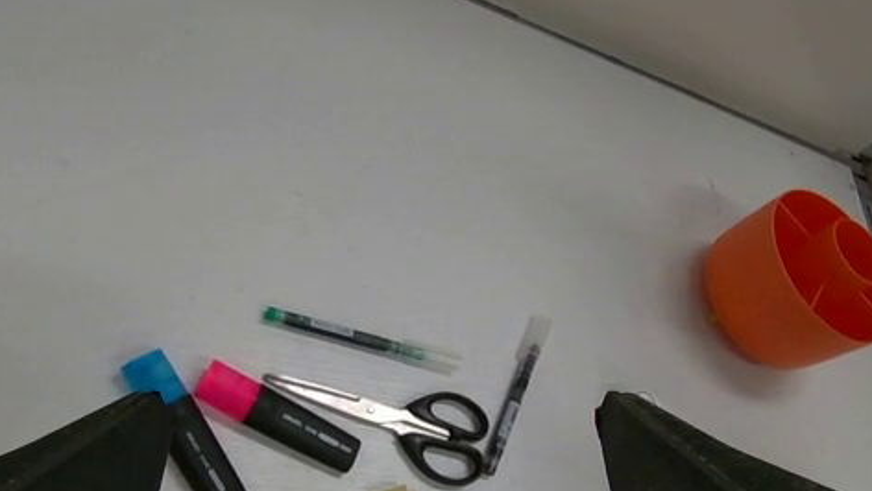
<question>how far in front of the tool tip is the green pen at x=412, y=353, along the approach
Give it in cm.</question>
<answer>22.0</answer>
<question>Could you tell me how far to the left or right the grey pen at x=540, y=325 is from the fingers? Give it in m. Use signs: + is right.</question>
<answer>+0.107</answer>
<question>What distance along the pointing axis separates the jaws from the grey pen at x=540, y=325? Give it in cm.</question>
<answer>27.6</answer>
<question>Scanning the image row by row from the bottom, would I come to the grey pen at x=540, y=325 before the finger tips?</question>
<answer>no</answer>
